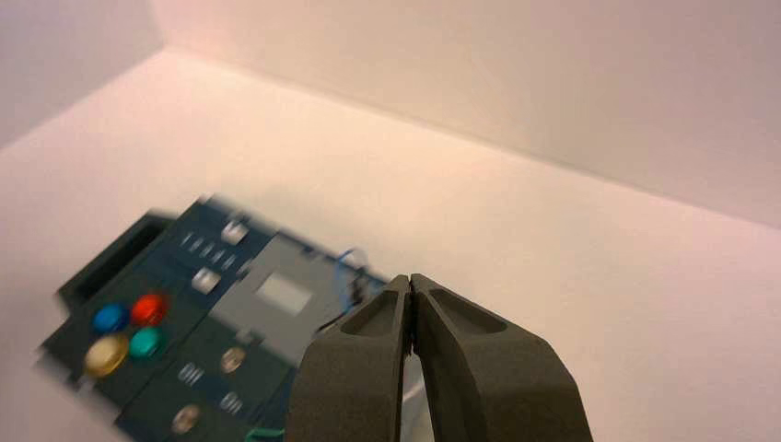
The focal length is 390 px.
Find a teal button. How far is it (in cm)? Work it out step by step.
Pixel: (147, 338)
Edges: (130, 342), (161, 342)
Size in pixels = 161 - 130 = 31 px
Actual size ~ 2.6 cm
Depth = focal length * actual size / size in pixels = 390 * 2.6 / 31 = 32.7 cm
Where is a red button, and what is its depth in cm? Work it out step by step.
Pixel: (150, 308)
Edges: (149, 293), (149, 325)
Size in pixels = 325 - 293 = 32 px
Actual size ~ 2.9 cm
Depth = focal length * actual size / size in pixels = 390 * 2.9 / 32 = 35.3 cm
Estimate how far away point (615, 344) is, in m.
0.412
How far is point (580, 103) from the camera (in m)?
0.496
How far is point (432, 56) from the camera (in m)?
0.549
